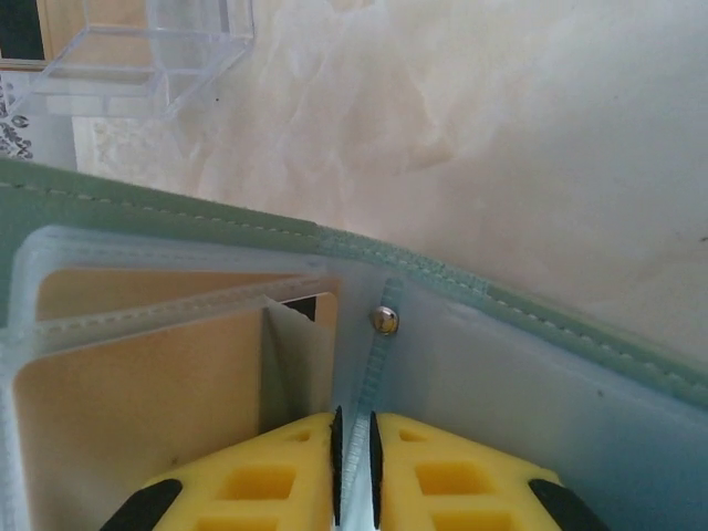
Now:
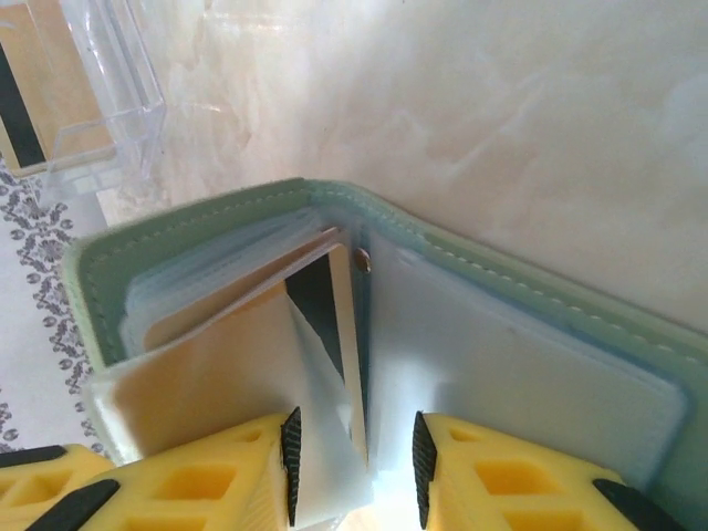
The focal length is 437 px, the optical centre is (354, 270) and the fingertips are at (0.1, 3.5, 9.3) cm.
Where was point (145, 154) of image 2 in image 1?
[184, 92]
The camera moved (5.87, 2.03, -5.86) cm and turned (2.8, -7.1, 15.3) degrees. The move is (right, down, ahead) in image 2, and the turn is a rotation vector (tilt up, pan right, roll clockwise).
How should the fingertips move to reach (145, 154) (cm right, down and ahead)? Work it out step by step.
In image 1: (184, 92)
Lens distortion: small
Corrected for the turn = (184, 92) rotated by (-2.8, 7.1, -15.3) degrees = (210, 164)
Disparity in x = 210 - 145 = 65 px
Pixels from centre = 210 - 354 = -144 px
Depth = (focal length * move right - pixels from centre * move ahead) / disparity = (437 * 5.87 - (-144) * (-5.86)) / 65 = (2565.19 - 843.84) / 65 = 1721.35 / 65 = 26.5 cm
Right of the camera = (x - centre x) * depth / focal length = (145 - 354) * 26.5 / 437 = -12.7 cm
Down from the camera = (y - centre y) * depth / focal length = (154 - 270) * 26.5 / 437 = -7.0 cm
Offset = (right, down, depth) - fingertips = (-12.7, -7.0, 26.5) - (0.1, 3.5, 9.3) = (-12.8, -10.5, 17.2) cm
Between the fingers? no
